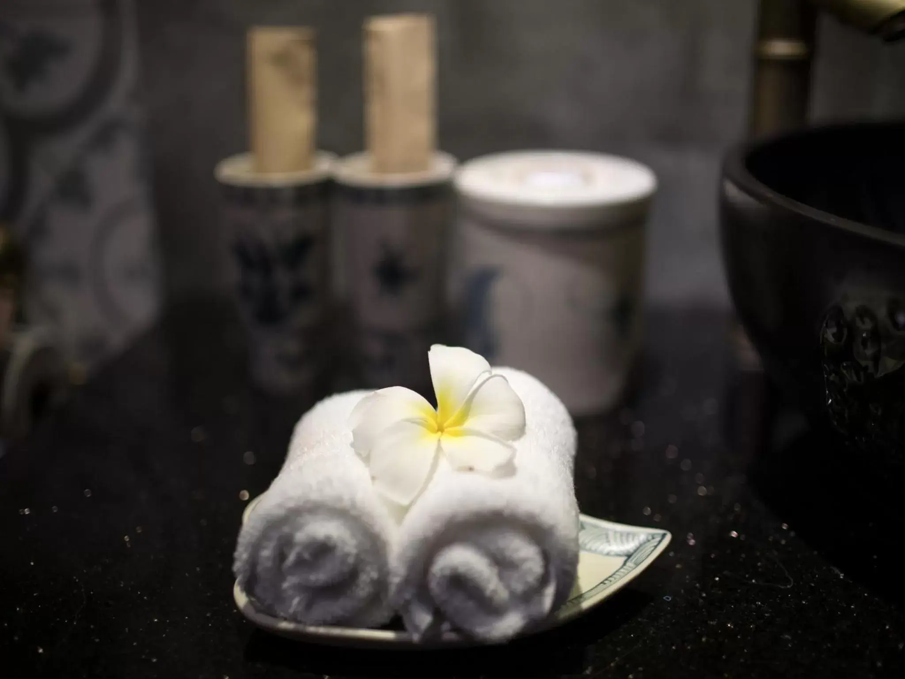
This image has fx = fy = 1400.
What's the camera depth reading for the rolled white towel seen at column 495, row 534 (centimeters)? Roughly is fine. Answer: 54
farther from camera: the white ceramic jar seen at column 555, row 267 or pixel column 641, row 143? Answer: pixel column 641, row 143
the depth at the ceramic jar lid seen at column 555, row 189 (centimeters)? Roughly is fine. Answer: 72
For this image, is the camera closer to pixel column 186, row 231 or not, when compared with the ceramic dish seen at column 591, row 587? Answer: no
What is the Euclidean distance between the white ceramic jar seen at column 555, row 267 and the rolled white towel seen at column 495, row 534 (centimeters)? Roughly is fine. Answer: 21
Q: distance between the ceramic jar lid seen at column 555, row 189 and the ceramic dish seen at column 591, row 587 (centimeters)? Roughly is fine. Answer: 23
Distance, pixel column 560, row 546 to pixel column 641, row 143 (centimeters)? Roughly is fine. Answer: 37
